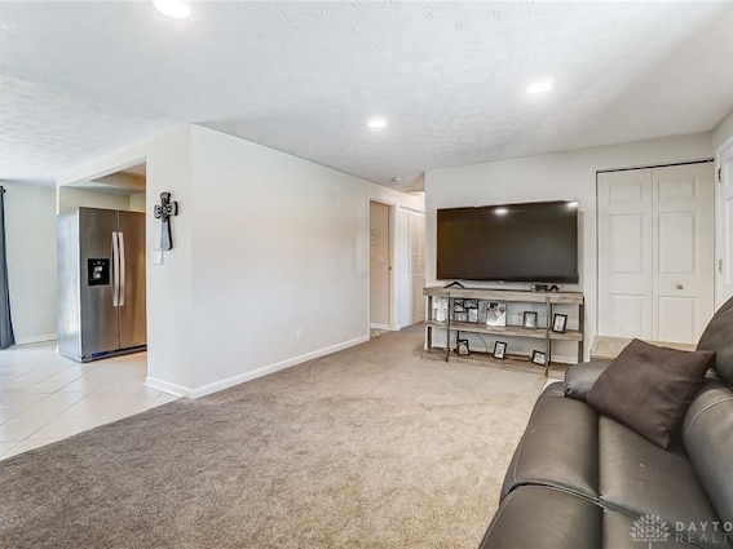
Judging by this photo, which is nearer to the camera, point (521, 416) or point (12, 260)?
point (521, 416)

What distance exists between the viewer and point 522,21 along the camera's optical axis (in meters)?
1.86

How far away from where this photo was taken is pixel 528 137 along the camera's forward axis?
11.9ft

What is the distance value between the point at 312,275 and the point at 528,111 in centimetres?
277

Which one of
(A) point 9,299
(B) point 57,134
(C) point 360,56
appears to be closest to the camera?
(C) point 360,56

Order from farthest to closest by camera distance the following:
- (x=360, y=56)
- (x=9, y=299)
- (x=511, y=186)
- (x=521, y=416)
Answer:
1. (x=9, y=299)
2. (x=511, y=186)
3. (x=521, y=416)
4. (x=360, y=56)

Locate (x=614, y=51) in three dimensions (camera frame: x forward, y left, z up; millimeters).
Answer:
(2125, -1370, 1235)

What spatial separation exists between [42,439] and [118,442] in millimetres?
573

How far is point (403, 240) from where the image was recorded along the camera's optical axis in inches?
259

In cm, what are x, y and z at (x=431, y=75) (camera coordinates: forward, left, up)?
(239, -40, 124)

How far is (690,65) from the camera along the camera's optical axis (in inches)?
90.8

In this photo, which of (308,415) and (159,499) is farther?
(308,415)

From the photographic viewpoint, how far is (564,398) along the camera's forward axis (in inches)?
73.4

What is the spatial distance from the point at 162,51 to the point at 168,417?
97.2 inches

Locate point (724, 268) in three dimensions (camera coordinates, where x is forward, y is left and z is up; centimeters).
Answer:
(319, -295, 5)

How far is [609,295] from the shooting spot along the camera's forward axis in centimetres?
403

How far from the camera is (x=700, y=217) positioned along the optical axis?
3.64 metres

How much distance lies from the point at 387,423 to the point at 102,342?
3.92m

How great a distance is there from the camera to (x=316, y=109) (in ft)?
9.54

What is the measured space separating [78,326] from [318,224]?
316 cm

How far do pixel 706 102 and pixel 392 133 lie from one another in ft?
7.78

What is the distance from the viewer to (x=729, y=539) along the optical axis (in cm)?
96

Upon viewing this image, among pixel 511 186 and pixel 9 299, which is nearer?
pixel 511 186
